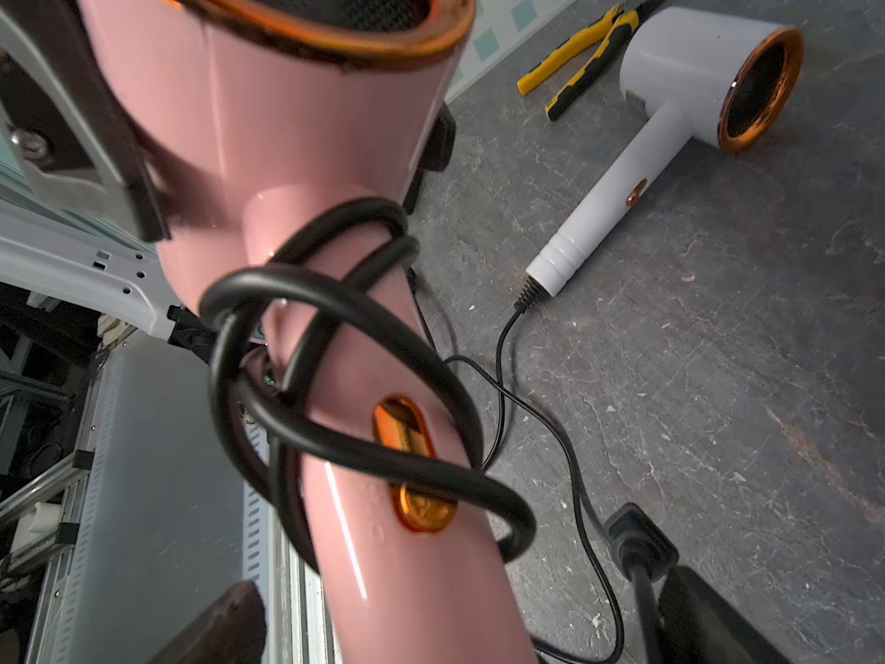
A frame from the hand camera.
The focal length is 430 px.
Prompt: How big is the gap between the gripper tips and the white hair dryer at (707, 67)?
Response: 376 millimeters

